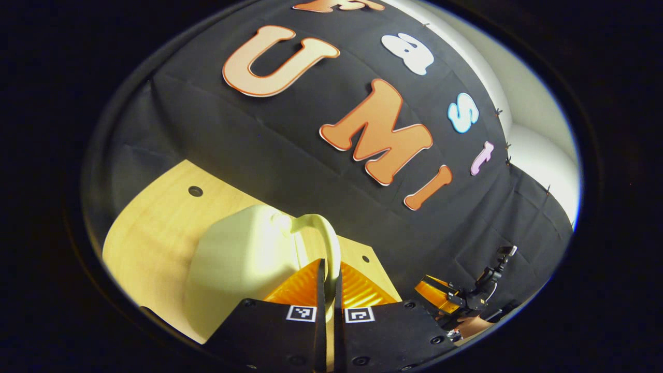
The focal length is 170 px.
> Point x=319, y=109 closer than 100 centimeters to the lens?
yes
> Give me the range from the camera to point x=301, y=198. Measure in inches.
27.4 inches
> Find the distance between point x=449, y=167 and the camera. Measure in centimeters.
71.5 centimeters
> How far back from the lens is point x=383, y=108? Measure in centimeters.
49.9 centimeters
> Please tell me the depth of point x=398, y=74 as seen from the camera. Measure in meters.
0.421 meters
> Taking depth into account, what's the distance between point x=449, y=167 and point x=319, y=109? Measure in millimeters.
732 millimeters
